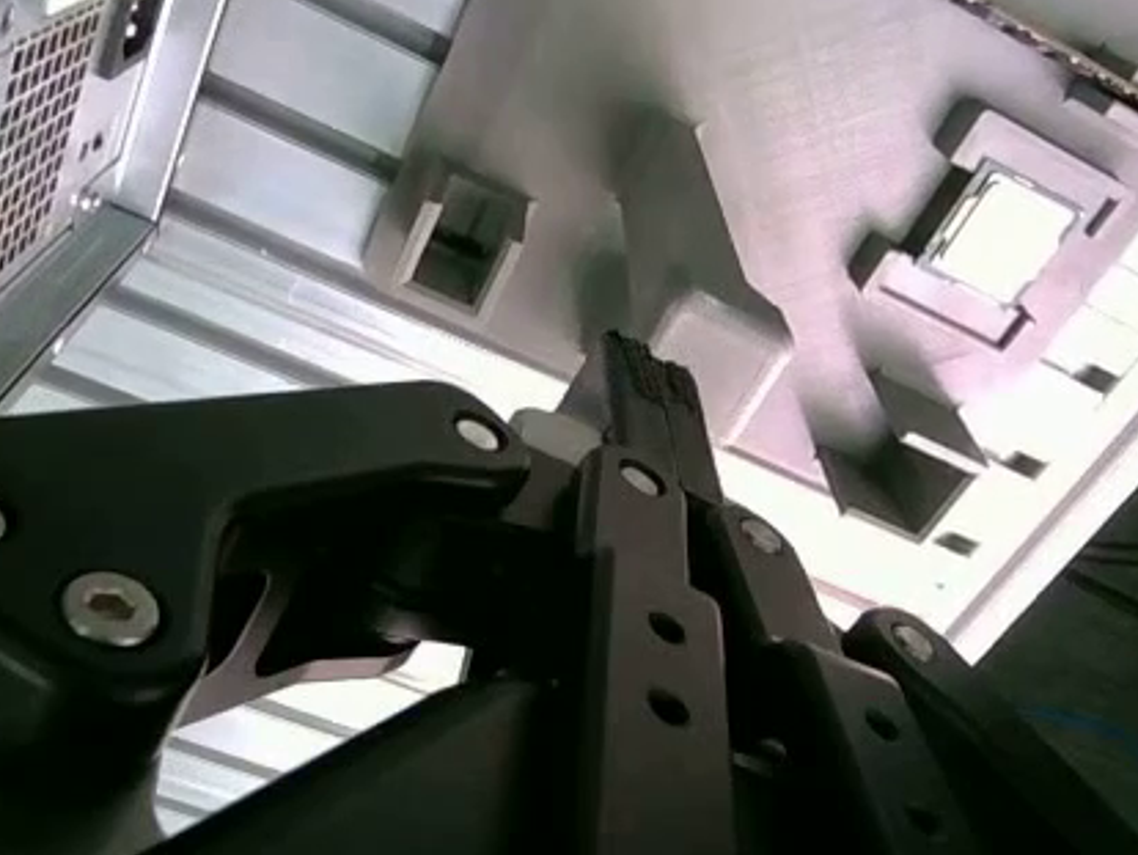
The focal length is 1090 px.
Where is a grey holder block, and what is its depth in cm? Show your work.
Location: (927, 460)
Edges: (864, 517), (942, 401)
Span in pixels = sqrt((942 - 864)^2 + (517 - 401)^2) = 140 px
Actual span: about 4.9 cm
Depth = focal length * actual span / span in pixels = 1090 * 4.9 / 140 = 38.1 cm
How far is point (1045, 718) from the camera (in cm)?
163.6
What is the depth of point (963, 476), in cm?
35.0
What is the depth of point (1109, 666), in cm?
157.2
